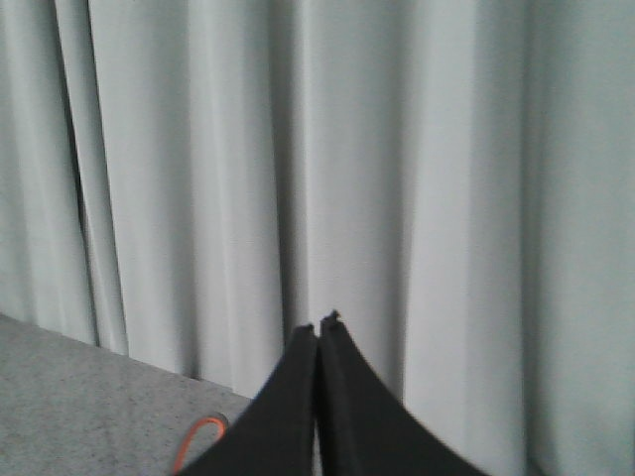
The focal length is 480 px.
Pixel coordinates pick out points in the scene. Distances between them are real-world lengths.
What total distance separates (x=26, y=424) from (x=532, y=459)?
575mm

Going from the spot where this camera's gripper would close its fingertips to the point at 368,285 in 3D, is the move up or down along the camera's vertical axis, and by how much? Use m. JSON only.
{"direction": "down", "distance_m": 0.032}

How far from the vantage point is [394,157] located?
0.50 metres

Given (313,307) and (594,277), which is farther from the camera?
(313,307)

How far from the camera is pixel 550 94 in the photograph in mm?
434

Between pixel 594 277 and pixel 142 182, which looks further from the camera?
pixel 142 182

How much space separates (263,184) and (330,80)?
0.474 ft

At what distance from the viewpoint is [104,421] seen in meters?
0.58

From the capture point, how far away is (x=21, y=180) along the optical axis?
756mm

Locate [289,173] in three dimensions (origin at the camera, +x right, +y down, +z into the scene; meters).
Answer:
(-0.037, -0.064, 0.566)

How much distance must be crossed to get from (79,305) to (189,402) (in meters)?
0.26

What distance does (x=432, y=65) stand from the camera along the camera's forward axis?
440mm

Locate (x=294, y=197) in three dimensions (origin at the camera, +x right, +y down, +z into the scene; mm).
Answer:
(-32, -35, 568)

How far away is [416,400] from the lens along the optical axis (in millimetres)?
535

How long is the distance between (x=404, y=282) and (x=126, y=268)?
0.39m

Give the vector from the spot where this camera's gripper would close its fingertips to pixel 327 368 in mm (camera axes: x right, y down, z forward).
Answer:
(1, -5, -26)

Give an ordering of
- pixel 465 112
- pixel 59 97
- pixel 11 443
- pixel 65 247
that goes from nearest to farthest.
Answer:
pixel 465 112 → pixel 11 443 → pixel 59 97 → pixel 65 247

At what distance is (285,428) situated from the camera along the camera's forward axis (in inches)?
2.80

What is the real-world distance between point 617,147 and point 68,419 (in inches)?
25.61

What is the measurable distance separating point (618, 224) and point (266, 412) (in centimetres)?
44.4

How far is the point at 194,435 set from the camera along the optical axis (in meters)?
0.56

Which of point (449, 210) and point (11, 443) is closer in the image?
point (449, 210)

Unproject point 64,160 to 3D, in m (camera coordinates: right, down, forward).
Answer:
(-0.364, -0.096, 0.696)

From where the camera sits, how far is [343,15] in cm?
45.5

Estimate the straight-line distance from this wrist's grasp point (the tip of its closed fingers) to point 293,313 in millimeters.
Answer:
499

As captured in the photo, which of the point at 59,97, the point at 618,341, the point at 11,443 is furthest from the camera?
the point at 59,97

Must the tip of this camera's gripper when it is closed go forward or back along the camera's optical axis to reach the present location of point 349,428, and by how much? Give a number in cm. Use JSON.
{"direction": "back", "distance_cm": 4.6}
